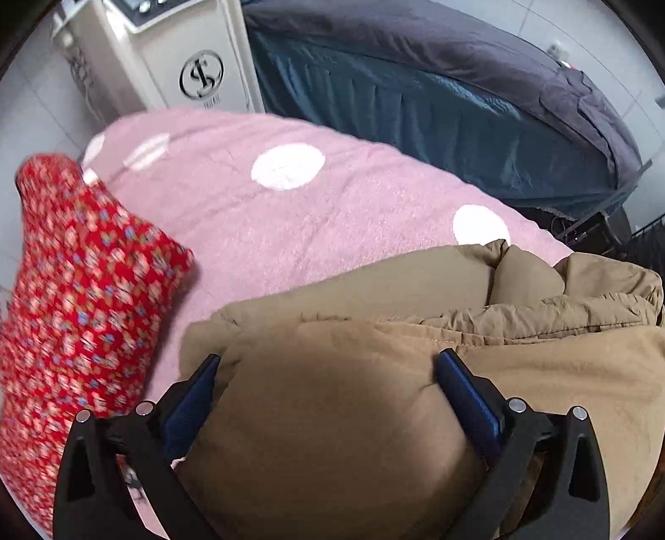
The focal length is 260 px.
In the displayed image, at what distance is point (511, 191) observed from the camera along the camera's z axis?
64.7 centimetres

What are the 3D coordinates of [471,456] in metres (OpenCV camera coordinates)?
(0.052, 0.068, 0.066)

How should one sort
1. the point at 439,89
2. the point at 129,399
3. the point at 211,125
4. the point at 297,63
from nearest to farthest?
the point at 129,399 → the point at 211,125 → the point at 439,89 → the point at 297,63

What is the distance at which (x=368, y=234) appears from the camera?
0.671ft

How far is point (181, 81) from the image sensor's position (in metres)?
0.423

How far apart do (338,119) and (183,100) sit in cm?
61.9

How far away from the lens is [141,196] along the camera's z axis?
0.213 meters

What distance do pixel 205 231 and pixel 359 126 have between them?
2.874 ft

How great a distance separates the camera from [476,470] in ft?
0.196

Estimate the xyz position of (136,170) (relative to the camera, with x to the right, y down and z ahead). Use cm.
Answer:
(-23.7, -12.3, 22.8)

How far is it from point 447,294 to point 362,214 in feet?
0.309

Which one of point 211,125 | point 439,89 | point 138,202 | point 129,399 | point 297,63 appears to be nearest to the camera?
point 129,399

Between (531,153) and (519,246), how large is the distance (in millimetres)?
540

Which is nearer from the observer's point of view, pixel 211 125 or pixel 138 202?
pixel 138 202

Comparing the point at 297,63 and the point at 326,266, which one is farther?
the point at 297,63

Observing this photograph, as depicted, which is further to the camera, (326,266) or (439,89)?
(439,89)

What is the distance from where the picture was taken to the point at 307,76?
0.781 m

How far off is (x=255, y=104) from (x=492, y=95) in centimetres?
71.4

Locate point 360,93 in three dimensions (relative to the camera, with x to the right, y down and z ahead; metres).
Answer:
(0.098, -0.608, 0.731)

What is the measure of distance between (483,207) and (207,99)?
70.8 centimetres

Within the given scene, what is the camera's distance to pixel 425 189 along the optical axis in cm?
22.7

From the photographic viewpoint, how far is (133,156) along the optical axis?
0.781 feet

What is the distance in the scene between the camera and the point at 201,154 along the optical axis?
234 mm
